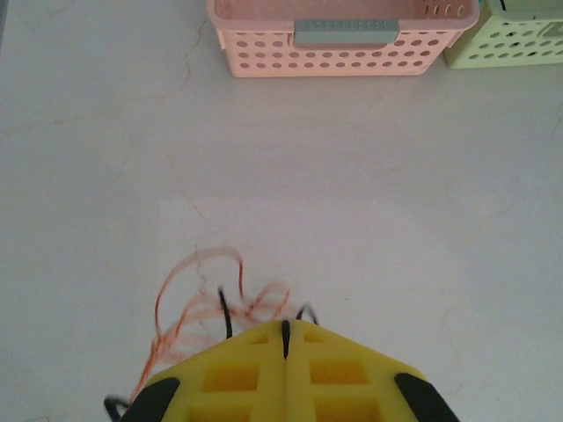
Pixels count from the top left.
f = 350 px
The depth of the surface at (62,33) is thirty-four centimetres.
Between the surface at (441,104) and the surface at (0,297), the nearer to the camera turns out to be the surface at (0,297).
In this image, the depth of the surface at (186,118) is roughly thirty-three centimetres.
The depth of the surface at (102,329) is twenty-eight centimetres.
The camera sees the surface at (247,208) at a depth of thirty-one centimetres.
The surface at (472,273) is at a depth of thirty centimetres.
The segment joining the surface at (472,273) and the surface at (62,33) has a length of forty-five centimetres.
